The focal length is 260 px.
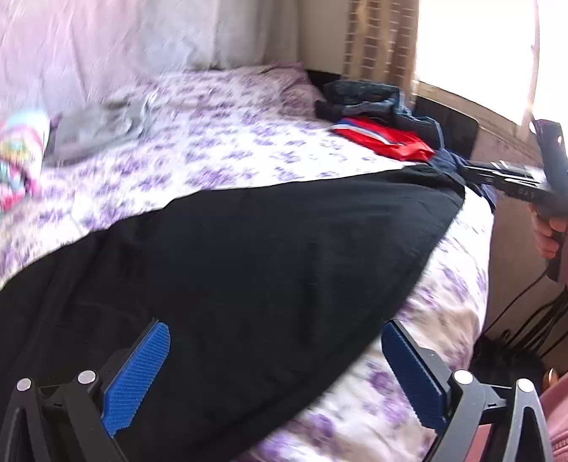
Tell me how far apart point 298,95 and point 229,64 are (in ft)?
0.937

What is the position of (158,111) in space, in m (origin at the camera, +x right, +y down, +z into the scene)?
(-0.346, -0.344, 0.614)

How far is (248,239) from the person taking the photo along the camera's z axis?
243 mm

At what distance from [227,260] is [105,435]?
183mm

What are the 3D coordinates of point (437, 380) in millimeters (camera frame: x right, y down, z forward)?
(47, 44, 59)

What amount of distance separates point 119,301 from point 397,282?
0.234 meters

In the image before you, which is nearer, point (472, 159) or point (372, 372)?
point (372, 372)

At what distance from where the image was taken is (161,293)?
17.4 cm

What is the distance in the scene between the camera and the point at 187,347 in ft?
0.472

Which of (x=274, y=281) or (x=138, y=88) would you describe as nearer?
(x=274, y=281)

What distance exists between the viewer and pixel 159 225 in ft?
0.759

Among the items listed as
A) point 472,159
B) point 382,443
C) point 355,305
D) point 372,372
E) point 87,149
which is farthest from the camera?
point 472,159

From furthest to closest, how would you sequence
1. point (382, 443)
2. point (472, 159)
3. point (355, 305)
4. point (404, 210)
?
point (472, 159) > point (404, 210) > point (355, 305) > point (382, 443)

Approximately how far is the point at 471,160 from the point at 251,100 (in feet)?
2.666

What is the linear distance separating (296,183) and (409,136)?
0.464 meters

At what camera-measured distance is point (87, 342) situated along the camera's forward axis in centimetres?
12.4

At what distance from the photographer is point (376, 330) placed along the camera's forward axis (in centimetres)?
17.7

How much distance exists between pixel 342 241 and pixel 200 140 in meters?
0.387

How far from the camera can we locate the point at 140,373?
0.071 meters

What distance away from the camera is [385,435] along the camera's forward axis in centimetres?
11.3

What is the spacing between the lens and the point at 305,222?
28.0 centimetres

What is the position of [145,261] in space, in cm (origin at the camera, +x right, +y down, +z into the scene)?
(-11.7, 2.4, 19.7)

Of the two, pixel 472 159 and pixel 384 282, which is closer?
pixel 384 282
